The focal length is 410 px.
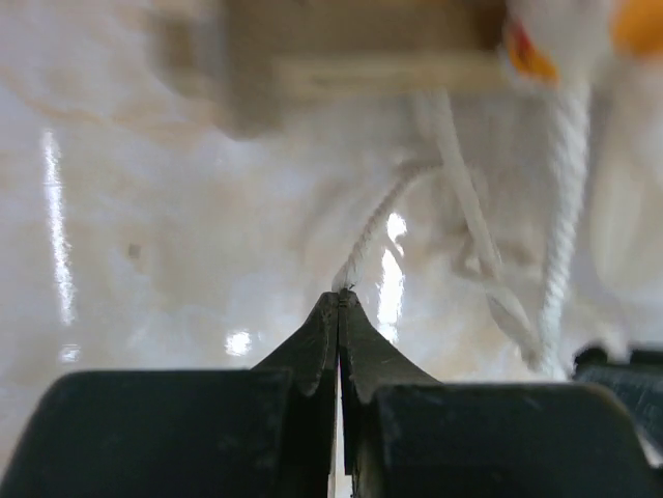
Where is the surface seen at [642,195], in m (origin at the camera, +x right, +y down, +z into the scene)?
(0.158, -0.028, 0.207)

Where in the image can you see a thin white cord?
(365, 241)

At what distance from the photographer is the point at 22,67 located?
5.38 inches

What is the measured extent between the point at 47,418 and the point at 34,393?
169mm

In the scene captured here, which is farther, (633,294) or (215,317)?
(633,294)

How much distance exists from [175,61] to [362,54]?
71mm

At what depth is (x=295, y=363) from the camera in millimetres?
82

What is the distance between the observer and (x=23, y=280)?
15.1 centimetres

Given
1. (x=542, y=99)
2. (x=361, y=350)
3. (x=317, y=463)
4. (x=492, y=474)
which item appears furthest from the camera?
(x=542, y=99)

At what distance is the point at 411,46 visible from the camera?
0.163 m

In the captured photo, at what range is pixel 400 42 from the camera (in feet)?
0.531

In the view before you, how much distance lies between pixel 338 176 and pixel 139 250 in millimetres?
85

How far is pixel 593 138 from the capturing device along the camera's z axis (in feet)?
0.631

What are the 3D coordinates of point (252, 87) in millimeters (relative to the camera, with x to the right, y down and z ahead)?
(-33, -62, 156)

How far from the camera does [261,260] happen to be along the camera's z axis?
0.172m

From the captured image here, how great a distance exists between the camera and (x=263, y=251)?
0.561ft

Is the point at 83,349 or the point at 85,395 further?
the point at 83,349

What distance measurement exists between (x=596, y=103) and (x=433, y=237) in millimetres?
97
